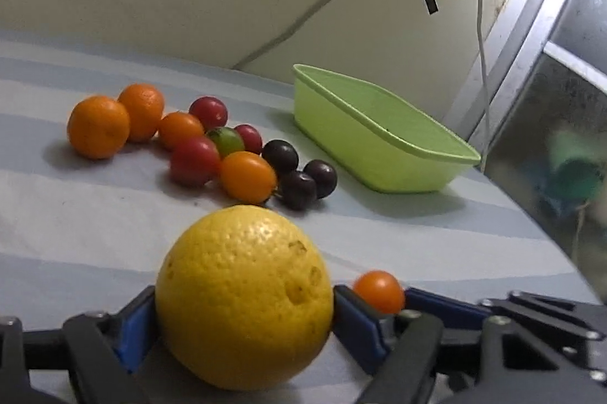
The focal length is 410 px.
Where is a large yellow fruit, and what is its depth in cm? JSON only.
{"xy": [244, 286], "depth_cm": 11.4}
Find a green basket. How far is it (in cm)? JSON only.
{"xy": [397, 149], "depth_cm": 30.1}
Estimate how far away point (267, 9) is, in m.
0.495
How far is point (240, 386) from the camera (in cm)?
12.1
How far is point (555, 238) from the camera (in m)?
0.554
